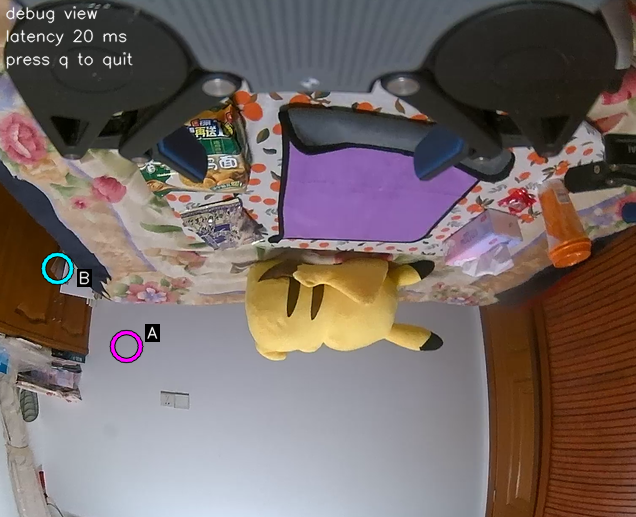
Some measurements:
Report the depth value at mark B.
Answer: about 1.19 m
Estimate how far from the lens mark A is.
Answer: about 1.57 m
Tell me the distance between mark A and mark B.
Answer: about 0.64 m
